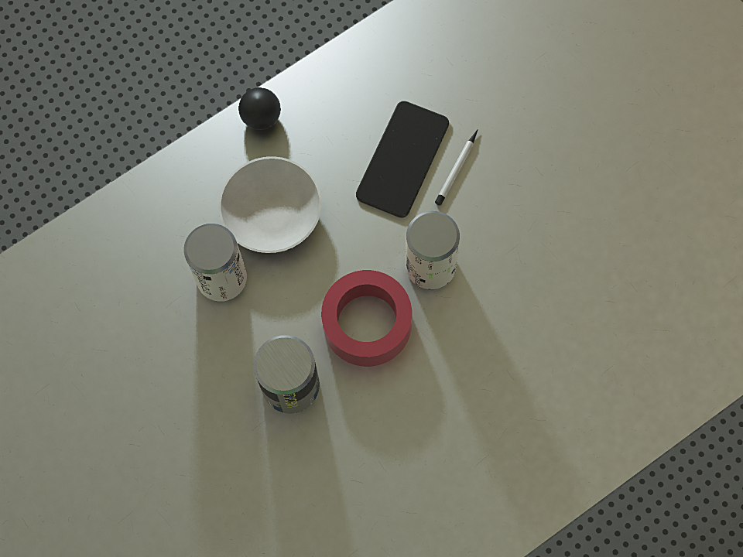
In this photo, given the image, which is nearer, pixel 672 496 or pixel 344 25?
pixel 672 496

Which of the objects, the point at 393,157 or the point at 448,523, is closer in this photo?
the point at 448,523

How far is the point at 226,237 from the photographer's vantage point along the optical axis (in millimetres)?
1732

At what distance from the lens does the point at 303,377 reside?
1687 mm

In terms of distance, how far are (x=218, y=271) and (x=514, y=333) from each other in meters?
0.39

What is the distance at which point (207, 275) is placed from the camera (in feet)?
5.66

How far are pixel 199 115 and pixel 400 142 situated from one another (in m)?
1.09

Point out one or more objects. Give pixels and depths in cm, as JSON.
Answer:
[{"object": "phone", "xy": [402, 158], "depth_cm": 188.3}, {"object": "can", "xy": [287, 374], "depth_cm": 168.9}]

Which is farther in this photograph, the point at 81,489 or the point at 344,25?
the point at 344,25

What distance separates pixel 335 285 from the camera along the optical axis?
1787 mm

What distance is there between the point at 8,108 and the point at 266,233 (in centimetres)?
124.6

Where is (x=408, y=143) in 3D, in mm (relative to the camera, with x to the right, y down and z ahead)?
(49, -181, 1890)

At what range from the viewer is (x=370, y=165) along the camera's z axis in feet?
6.17

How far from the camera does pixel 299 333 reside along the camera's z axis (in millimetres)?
1819

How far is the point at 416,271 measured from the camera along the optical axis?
177.7 cm

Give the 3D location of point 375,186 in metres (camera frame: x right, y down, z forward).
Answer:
(0.006, -0.123, 1.872)

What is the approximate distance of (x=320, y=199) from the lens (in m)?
1.83

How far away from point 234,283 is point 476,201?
0.34 metres
